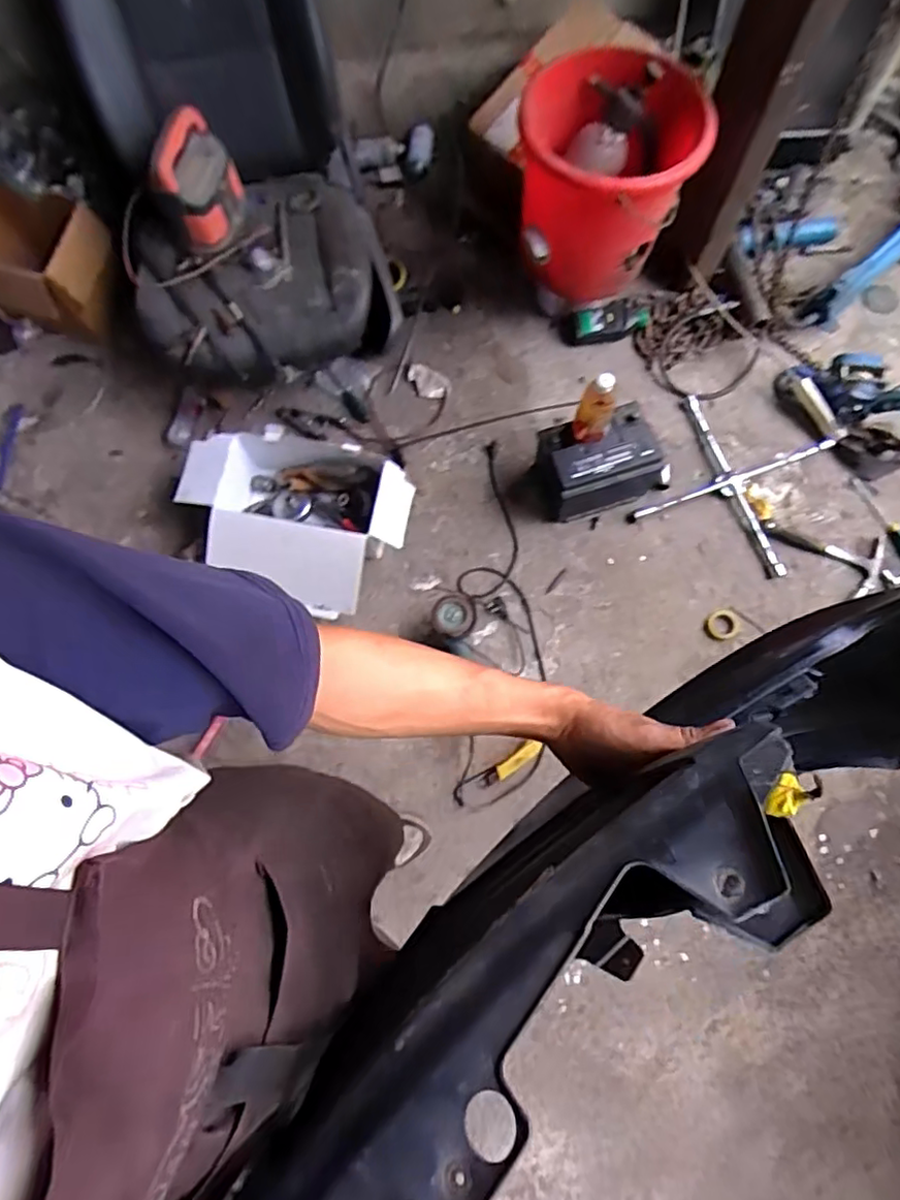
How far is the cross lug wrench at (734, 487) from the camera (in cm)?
161.2
